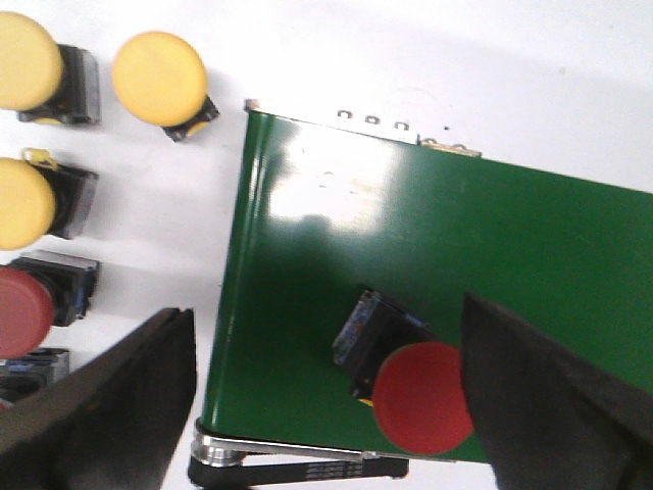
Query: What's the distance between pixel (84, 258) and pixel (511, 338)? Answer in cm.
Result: 24.8 centimetres
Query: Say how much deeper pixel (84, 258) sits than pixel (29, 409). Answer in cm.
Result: 20.7 centimetres
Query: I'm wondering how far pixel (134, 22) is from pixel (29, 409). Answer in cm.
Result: 25.0 centimetres
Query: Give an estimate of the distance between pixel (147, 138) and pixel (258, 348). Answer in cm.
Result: 13.4 centimetres
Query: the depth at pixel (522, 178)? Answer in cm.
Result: 24.2 centimetres
